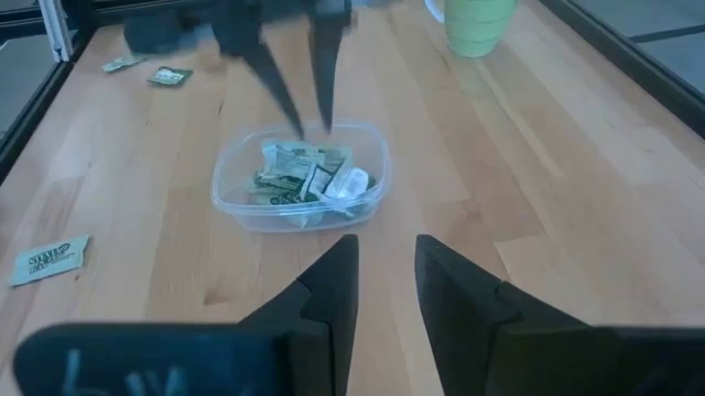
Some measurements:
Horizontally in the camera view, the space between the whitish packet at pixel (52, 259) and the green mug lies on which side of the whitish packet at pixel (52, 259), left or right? right
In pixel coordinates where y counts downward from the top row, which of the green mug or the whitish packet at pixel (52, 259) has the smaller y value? the green mug
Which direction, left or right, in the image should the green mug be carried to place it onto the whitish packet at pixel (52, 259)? left
